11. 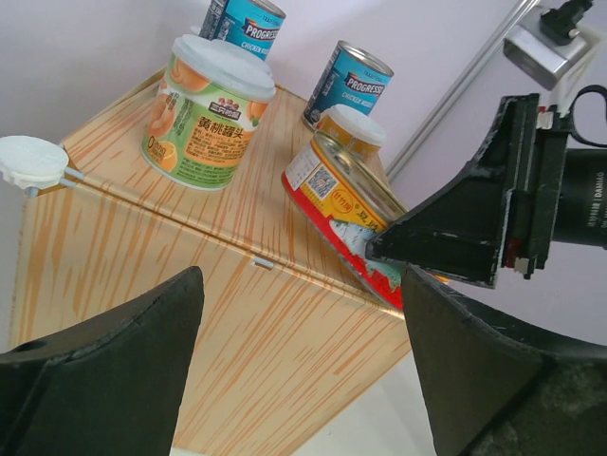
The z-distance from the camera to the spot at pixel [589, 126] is 68 centimetres.
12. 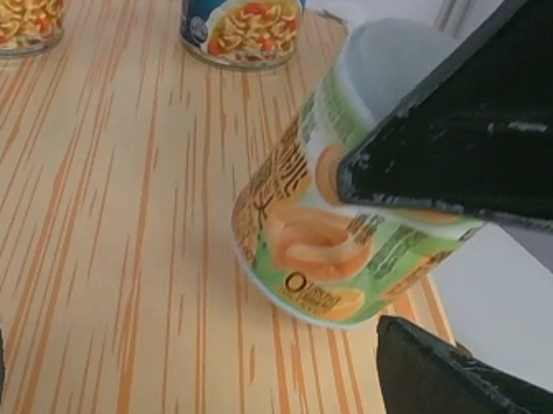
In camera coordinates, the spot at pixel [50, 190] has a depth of 30 centimetres.
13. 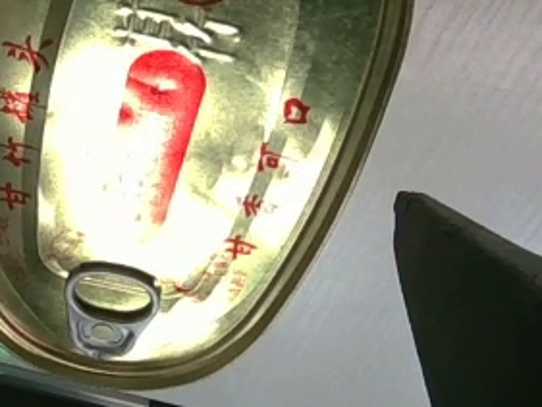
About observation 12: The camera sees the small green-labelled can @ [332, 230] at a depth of 22 centimetres.
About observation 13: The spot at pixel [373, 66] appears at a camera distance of 12 centimetres.
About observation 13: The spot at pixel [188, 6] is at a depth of 12 centimetres.
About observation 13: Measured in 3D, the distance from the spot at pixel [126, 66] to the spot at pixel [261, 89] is 2 centimetres.
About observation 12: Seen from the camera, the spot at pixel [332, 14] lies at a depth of 52 centimetres.
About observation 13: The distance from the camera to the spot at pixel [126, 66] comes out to 12 centimetres.
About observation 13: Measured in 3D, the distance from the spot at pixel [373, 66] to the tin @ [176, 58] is 3 centimetres.
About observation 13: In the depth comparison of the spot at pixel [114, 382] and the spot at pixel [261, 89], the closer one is the spot at pixel [261, 89].
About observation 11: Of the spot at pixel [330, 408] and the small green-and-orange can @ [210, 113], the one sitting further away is the spot at pixel [330, 408].
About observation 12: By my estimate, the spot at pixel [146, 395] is 22 centimetres from the camera.
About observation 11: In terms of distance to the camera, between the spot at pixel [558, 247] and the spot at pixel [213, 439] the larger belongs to the spot at pixel [558, 247].
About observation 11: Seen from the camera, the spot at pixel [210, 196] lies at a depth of 28 centimetres.
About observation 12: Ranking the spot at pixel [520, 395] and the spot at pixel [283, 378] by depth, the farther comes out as the spot at pixel [283, 378].
